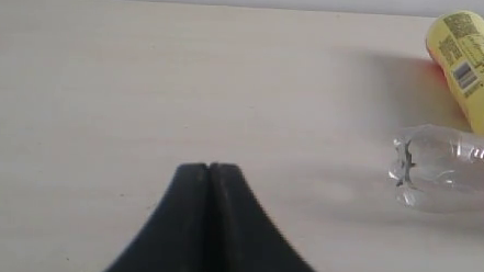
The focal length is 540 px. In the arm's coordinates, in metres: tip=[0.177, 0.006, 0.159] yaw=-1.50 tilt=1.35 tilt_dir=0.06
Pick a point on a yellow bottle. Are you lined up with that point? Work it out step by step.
Yellow bottle: at (483, 71)
Going straight down, the gripper lands: below the image
Error right in the image ≈ 0.254 m
Error up in the image ≈ 0.320 m
Image right, in the arm's axes = (cos(yaw), sin(yaw)) = (cos(-1.50), sin(-1.50)) = (0.071, -0.997)
Image up, in the arm's axes = (-sin(yaw), cos(yaw)) = (0.997, 0.071)
Move = error right × image right + error up × image up = 0.254 × (0.071, -0.997) + 0.320 × (0.997, 0.071) = (0.337, -0.231) m
Goal = tip + move = (0.177, 0.006) + (0.337, -0.231) = (0.514, -0.225) m
Length of the move = √(0.337² + (-0.231)²) = 0.409 m
Lined up (within 0.02 m)? 0.409 ≥ 0.02, so no
